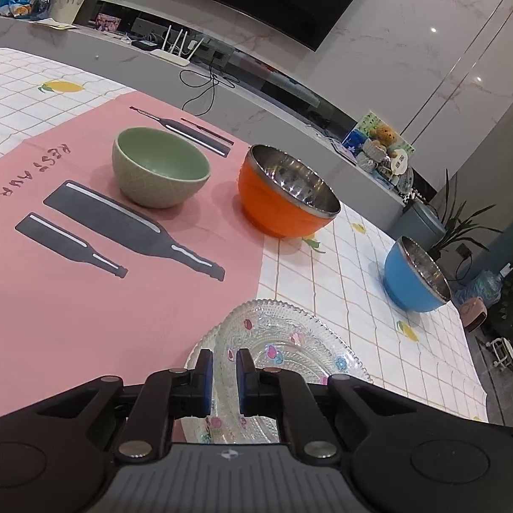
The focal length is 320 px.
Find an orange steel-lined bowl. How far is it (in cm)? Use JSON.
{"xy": [286, 194], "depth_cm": 30.4}
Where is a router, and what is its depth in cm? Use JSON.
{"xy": [172, 57], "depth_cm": 125.9}
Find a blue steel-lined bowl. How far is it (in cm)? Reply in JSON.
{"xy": [415, 275], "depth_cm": 38.3}
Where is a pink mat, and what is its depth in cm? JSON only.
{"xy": [16, 296], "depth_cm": 17.7}
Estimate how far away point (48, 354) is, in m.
0.167
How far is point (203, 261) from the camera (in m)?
0.288
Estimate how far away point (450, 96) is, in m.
1.266
